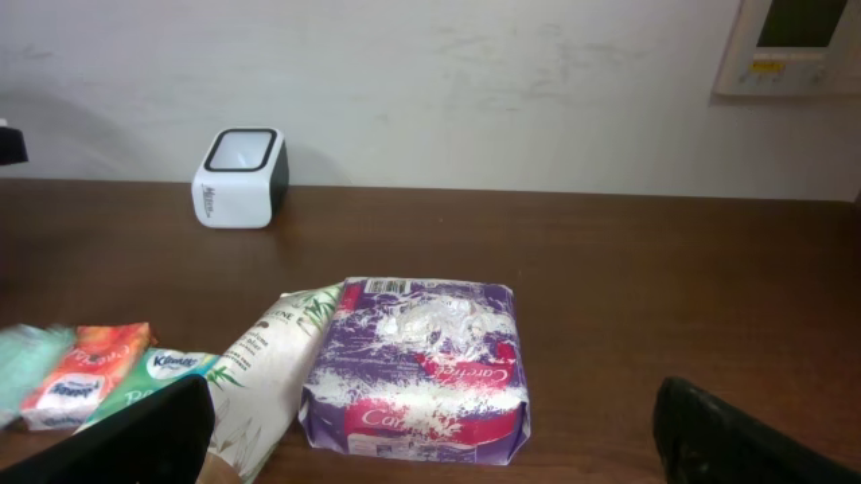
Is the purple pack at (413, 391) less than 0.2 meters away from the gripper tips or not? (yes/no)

Yes

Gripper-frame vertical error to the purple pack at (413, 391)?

Down: 0.105 meters

